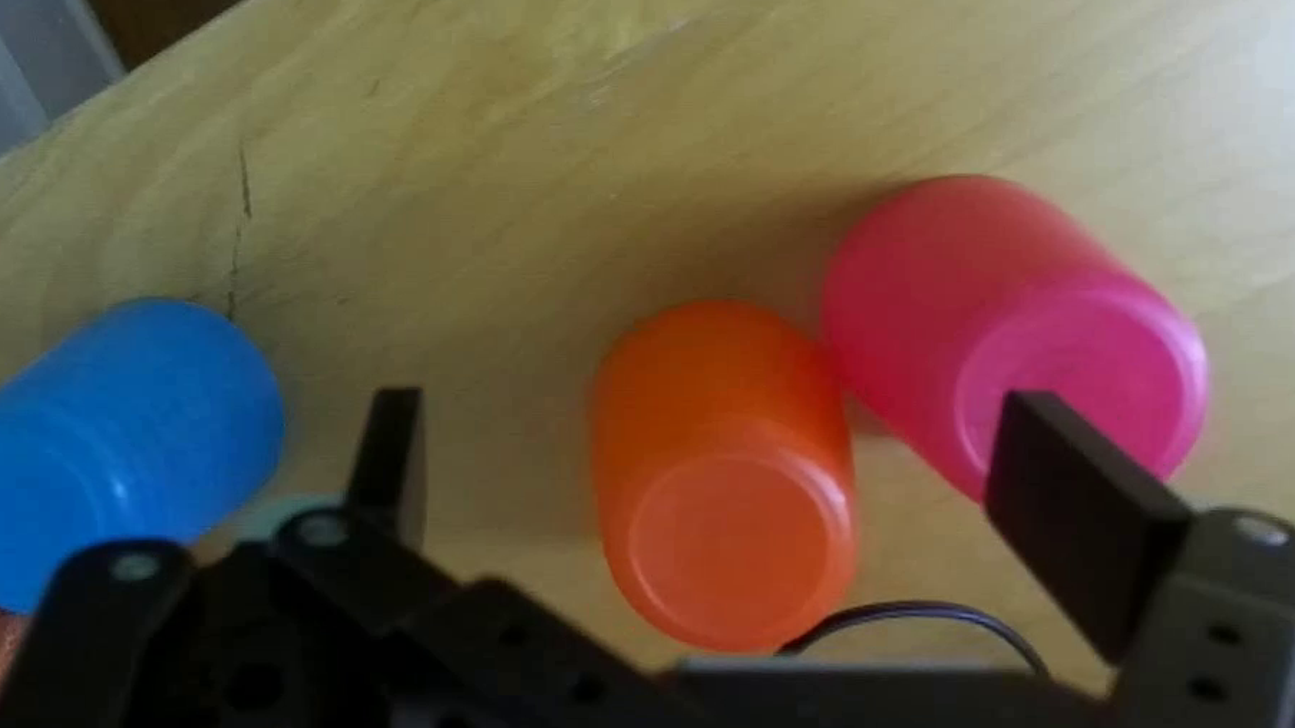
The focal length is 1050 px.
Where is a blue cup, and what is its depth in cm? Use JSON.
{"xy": [118, 447], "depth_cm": 26.0}
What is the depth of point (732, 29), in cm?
28.8
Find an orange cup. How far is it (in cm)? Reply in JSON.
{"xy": [723, 465], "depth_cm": 23.0}
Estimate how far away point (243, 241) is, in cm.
32.2
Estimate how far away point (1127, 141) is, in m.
0.281
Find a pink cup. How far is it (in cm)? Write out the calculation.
Position in the image: (985, 304)
Opposite edges: (922, 456), (1101, 247)
Apparent size = √((1101 - 922)² + (456 - 247)²) = 275 px
Real size ≈ 5.8 cm
Depth = focal length · real size / apparent size = 1050 · 5.8 / 275 = 22.1 cm
